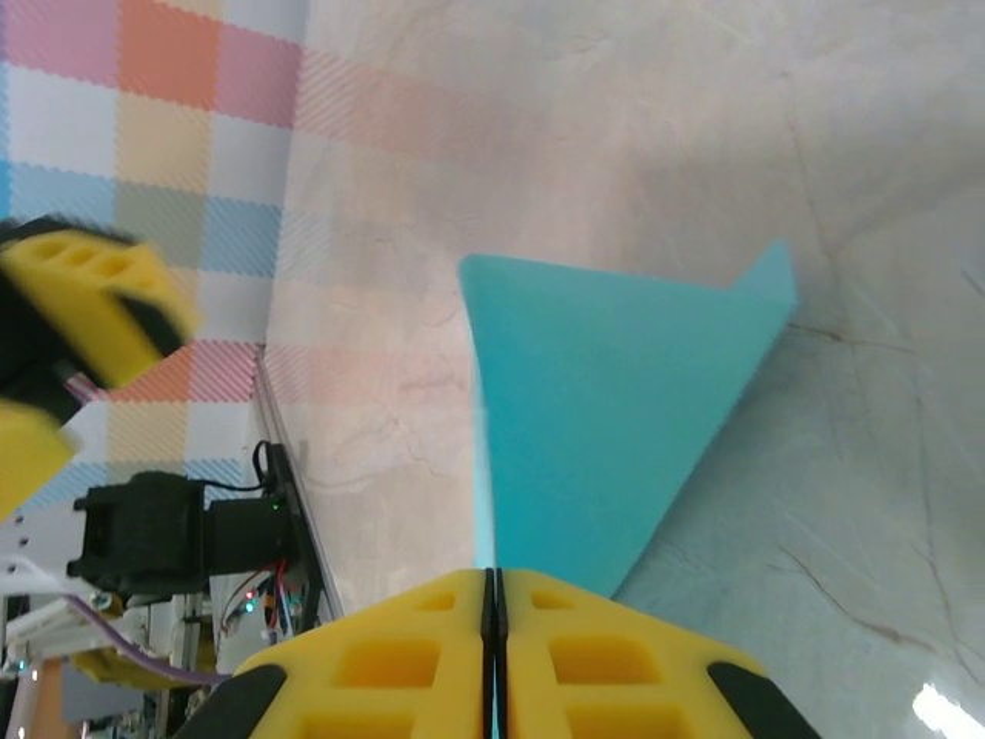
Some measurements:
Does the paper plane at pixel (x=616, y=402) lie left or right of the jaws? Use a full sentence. Relative to the end effector, the paper plane at pixel (x=616, y=402) falls on the right.
